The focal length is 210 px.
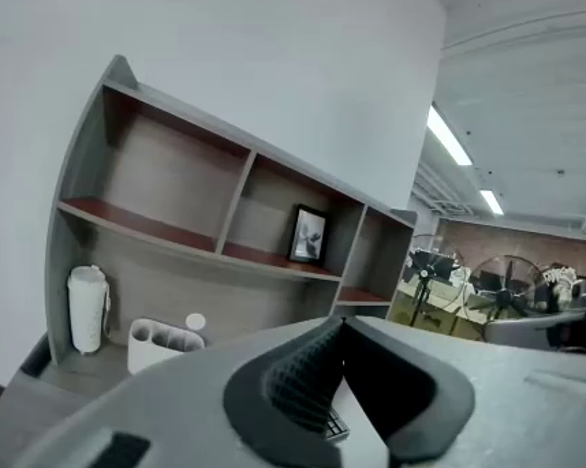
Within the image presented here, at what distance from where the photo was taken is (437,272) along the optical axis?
1.829 m

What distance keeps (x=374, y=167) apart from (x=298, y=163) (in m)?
0.308

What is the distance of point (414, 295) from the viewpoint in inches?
75.38

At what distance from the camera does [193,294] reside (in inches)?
20.51

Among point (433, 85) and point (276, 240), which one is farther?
point (433, 85)

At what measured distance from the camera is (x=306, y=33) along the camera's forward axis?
18.68 inches

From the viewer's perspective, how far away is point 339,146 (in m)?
0.601

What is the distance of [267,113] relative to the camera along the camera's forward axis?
1.639 ft

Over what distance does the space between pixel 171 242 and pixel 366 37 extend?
35.51 inches

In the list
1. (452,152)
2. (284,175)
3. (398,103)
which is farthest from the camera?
(452,152)

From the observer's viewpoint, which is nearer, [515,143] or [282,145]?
[282,145]

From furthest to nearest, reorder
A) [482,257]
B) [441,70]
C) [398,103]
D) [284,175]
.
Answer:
[482,257] > [441,70] > [398,103] > [284,175]

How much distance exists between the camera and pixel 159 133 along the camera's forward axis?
0.415 m

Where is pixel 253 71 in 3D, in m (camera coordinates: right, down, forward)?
(-0.124, -0.418, 0.459)

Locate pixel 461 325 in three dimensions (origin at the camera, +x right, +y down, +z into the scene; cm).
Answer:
(167.6, 101.2, 160.3)

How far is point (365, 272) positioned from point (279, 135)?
558mm

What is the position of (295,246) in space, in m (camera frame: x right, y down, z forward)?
(0.007, 0.033, 0.557)

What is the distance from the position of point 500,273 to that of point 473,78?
1921mm

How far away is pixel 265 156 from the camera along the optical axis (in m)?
0.397

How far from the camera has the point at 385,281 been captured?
67.8 cm

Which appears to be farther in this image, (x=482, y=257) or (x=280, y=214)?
(x=482, y=257)

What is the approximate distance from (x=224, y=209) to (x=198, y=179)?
111mm

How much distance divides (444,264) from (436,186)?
2.426 m
